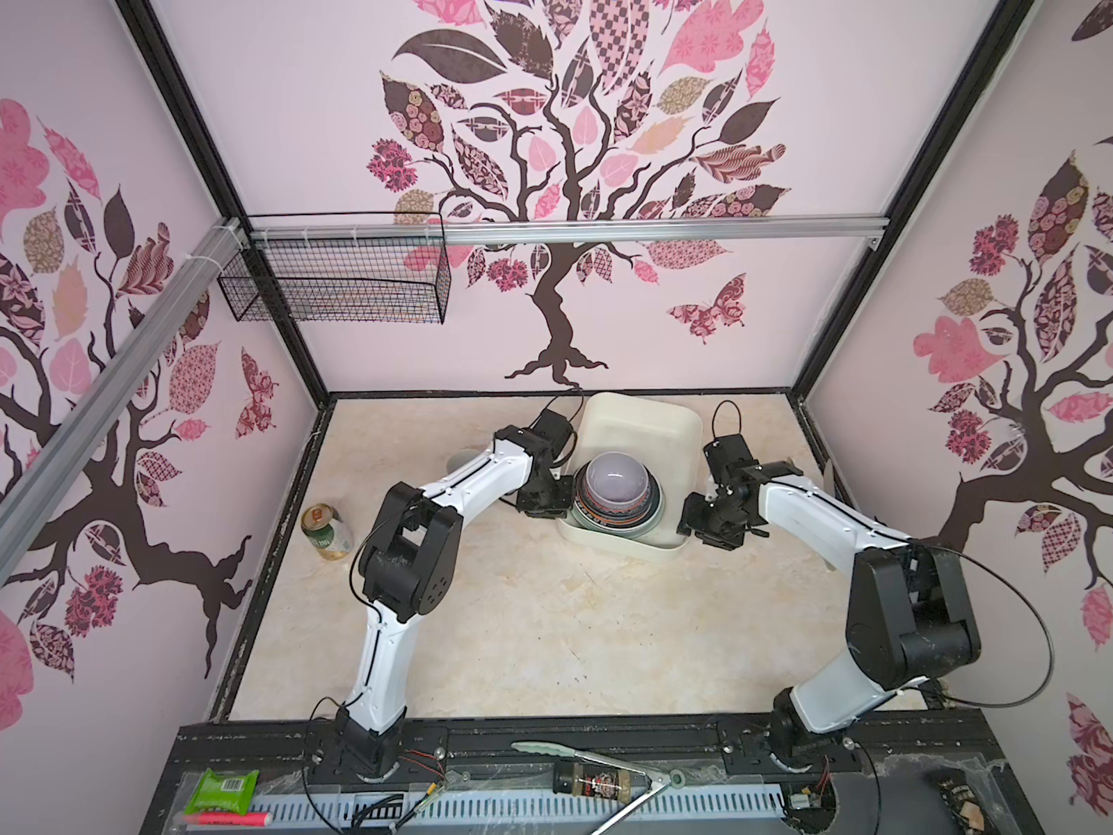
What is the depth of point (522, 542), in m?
0.99
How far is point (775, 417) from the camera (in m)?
1.20
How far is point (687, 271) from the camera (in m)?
1.04
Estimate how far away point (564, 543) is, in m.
0.98
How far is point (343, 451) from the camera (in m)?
1.13
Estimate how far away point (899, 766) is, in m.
0.75
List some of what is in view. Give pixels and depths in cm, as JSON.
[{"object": "green snack packet", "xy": [225, 791], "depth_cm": 71.1}, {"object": "small brown bottle", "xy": [574, 778], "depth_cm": 70.4}, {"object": "black wire basket", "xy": [300, 266], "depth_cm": 95.3}]
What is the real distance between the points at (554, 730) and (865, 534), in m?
0.55
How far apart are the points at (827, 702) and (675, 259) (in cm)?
80.2
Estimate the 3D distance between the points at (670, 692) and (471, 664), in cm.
32.9
